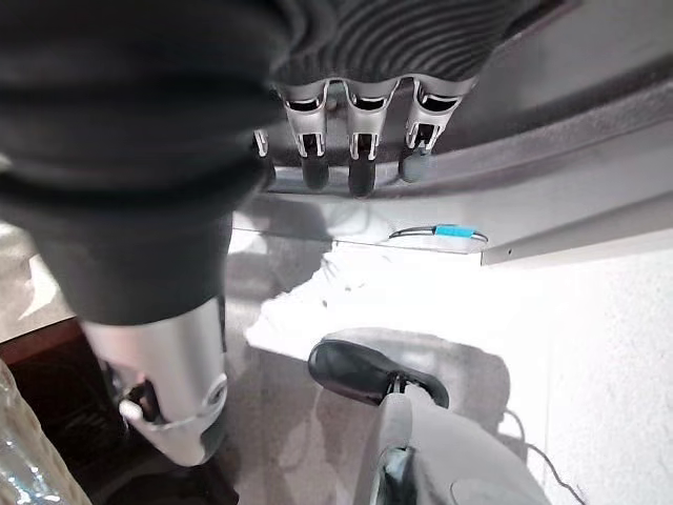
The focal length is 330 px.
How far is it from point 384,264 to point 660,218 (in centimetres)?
32.7

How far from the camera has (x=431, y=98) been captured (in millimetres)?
102

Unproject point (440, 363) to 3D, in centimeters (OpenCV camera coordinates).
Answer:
(17.2, 13.6, 47.8)

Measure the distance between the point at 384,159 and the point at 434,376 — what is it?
0.380m

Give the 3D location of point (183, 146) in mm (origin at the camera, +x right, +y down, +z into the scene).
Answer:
(-21, -19, 51)

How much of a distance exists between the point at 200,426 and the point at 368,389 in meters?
0.384

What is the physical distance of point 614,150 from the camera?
0.488ft

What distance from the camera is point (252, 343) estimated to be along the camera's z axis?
0.501 m

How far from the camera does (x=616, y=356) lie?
448 mm

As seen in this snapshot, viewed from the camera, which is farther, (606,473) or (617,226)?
(606,473)

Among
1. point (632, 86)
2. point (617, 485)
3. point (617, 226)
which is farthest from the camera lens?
point (617, 485)

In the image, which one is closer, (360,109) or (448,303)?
(360,109)

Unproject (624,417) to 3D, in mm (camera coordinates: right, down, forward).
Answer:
(404, 198, 439)

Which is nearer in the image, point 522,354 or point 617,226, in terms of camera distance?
point 617,226

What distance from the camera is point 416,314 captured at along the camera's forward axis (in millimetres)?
490

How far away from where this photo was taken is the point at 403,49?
7.0 centimetres

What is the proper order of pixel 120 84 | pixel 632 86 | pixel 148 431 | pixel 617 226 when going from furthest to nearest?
pixel 617 226
pixel 632 86
pixel 148 431
pixel 120 84

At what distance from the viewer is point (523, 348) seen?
46.6 cm

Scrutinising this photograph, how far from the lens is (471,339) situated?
18.78 inches

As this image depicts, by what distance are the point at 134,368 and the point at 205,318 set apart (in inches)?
0.69

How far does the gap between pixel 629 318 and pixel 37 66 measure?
62.0 cm

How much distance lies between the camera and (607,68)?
0.398 ft

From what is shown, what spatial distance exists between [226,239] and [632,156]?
18.8 cm
